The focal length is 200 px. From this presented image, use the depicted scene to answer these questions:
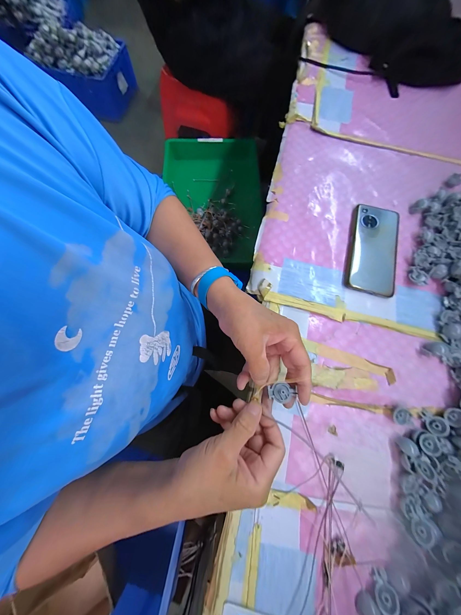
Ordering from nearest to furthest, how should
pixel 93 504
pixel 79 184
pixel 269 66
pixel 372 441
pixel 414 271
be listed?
pixel 79 184, pixel 93 504, pixel 372 441, pixel 414 271, pixel 269 66

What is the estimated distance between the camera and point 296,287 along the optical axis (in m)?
0.34

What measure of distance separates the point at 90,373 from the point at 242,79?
1.02m

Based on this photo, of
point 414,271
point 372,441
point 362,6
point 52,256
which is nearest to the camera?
point 52,256

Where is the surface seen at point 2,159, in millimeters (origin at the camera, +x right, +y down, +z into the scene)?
(-148, -96, 133)

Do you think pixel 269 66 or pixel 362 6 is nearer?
pixel 362 6

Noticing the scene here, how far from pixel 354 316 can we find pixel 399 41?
628mm

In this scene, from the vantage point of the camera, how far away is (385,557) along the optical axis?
0.807 ft

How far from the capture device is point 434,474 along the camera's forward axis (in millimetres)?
258

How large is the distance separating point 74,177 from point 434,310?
498 millimetres

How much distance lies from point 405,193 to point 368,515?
524mm

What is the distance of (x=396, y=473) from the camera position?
270 mm

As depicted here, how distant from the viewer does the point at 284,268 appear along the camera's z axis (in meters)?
0.35

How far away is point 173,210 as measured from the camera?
31.1 centimetres

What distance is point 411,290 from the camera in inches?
13.22

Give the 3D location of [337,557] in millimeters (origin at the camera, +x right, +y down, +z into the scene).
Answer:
(128, 297, 243)

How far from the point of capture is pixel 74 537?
8.49 inches

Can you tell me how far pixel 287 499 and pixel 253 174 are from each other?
1008 mm

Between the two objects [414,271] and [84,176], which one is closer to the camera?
[84,176]

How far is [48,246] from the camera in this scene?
153mm

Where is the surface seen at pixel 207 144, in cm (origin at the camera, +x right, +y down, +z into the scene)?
(-9.5, -67.0, 84.2)

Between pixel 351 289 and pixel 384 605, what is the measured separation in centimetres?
37.7

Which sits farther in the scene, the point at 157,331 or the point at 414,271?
the point at 414,271
